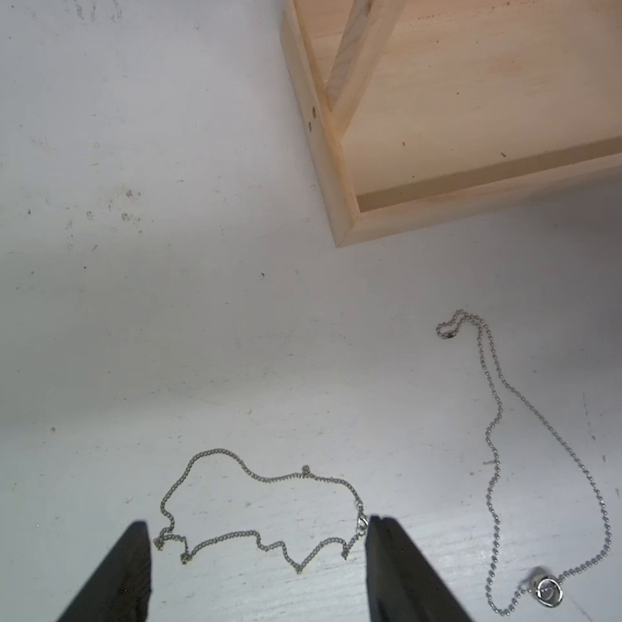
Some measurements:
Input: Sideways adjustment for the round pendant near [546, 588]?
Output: Right: 15.9 cm
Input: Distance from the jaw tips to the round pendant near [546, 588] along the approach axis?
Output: Roughly 8.6 cm
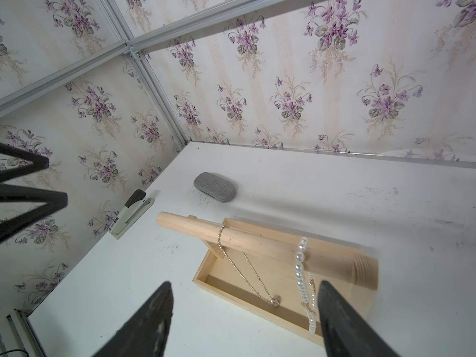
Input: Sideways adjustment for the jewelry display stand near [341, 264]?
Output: Right: 7.6 cm
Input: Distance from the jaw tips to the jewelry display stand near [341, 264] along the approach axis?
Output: Roughly 4.8 cm
